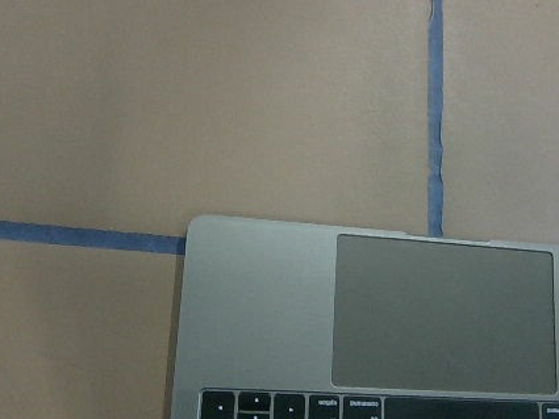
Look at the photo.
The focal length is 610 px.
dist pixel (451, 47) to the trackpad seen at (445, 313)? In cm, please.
That's roughly 17.4 centimetres.

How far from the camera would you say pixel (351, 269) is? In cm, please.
34.9 centimetres, roughly.

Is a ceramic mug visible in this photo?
No, there is none.

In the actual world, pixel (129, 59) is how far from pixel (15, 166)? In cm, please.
About 8.9 centimetres.

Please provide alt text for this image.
Part of a silver laptop rests on a brown surface marked with strips of blue tape.

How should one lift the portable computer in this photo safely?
Gently, supporting its base

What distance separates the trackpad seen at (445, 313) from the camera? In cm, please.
35.1 centimetres, roughly.

